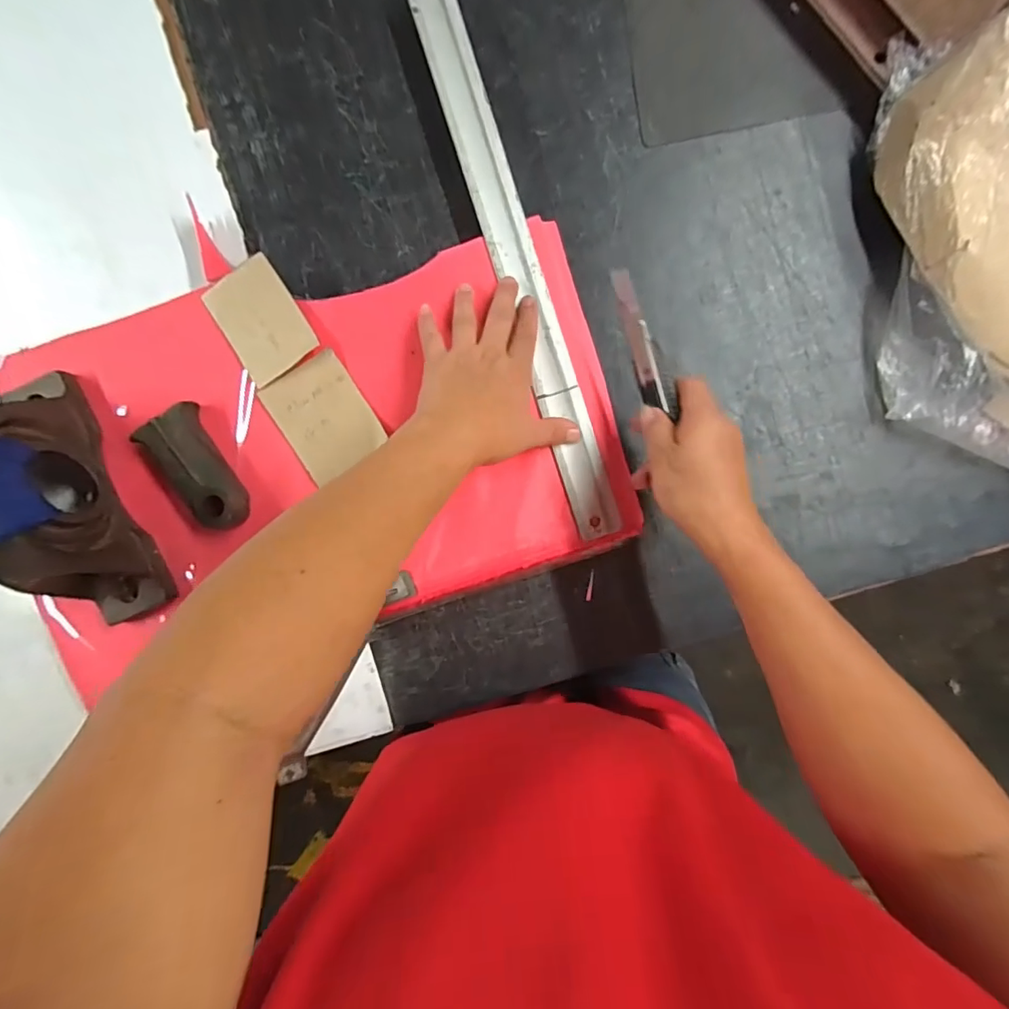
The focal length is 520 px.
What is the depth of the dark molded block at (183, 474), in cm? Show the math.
Edge pixels: (158, 415), (231, 530)
True span ≈ 11.8 cm
Apparent span = √((231 − 158)² + (530 − 415)²) = 136 px
Distance from the camera = focal length × true span ÷ apparent span = 520 × 11.8 ÷ 136 = 45.1 cm
